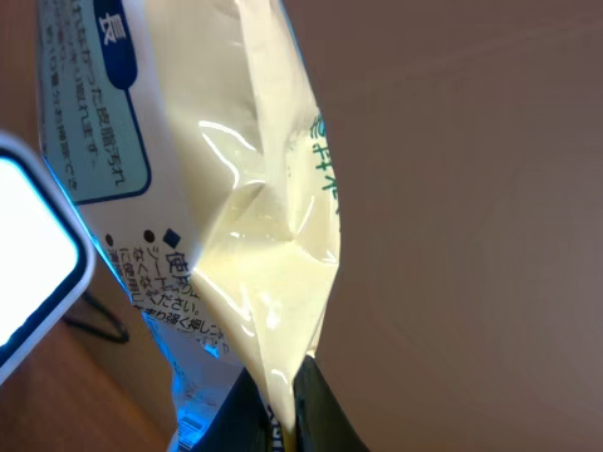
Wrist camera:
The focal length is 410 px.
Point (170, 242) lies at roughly 8 cm from the camera.
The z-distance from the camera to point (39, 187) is 18 cm.
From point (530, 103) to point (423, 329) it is 18 cm.
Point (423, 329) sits 32 cm from the camera.
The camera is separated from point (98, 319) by 29 cm.
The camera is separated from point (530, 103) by 23 cm.
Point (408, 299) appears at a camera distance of 30 cm.
